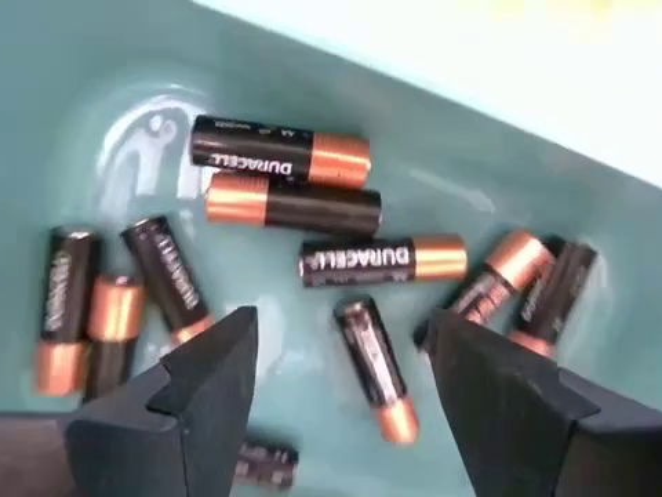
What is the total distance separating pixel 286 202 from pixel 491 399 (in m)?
0.066

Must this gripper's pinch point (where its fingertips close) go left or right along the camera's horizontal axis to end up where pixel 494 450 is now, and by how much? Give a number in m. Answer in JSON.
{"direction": "right", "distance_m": 0.024}

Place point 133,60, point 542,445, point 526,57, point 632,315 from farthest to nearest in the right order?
point 632,315
point 526,57
point 133,60
point 542,445

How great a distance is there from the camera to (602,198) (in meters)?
0.145

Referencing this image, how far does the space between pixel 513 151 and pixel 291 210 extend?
2.67 inches

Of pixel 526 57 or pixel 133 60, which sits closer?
pixel 133 60

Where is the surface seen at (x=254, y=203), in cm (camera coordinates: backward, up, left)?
(-11.4, 1.1, 2.0)

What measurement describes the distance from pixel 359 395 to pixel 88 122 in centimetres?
11.1

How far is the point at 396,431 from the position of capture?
0.134 metres

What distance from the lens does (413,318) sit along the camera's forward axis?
139mm

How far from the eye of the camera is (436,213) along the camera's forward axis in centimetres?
13.2

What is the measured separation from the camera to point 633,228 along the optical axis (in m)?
0.149

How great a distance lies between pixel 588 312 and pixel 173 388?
0.137m

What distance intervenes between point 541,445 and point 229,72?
0.334ft

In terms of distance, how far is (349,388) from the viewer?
142mm

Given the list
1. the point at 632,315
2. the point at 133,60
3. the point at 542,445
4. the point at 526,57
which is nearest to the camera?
the point at 542,445

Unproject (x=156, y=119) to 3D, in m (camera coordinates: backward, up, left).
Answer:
(-0.114, 0.034, 0.045)

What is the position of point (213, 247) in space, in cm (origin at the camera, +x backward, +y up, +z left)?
(-12.5, 0.0, 3.3)

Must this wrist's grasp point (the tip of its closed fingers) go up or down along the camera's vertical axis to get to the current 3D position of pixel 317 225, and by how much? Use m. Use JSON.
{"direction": "up", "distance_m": 0.026}

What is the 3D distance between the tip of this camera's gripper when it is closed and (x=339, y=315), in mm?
20

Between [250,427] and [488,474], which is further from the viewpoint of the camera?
[250,427]

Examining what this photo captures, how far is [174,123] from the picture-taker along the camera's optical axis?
11.5cm

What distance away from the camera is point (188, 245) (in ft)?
0.404

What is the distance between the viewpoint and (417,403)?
14.6 cm

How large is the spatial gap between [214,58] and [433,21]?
2.43 inches

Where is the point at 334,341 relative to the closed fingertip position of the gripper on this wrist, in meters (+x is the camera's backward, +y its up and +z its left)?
(-0.027, -0.008, 0.003)

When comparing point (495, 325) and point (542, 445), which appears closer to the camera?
point (542, 445)
